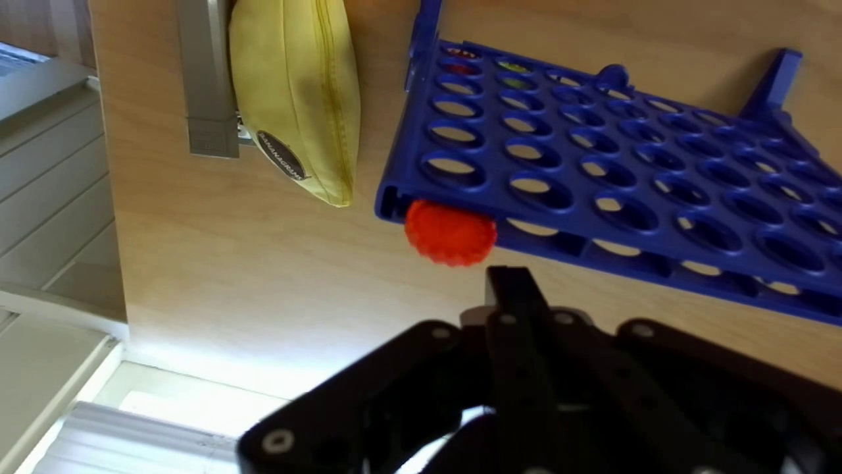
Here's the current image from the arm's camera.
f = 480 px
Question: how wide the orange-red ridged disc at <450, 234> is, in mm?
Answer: About 20 mm, judging by the image.

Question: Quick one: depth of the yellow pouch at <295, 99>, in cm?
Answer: I'd estimate 36.8 cm.

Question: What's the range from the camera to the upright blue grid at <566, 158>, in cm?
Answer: It's 20.6 cm away.

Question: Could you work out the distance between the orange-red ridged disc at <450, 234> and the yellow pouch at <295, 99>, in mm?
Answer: Roughly 255 mm.

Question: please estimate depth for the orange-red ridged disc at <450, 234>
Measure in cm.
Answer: I'd say 16.3 cm.

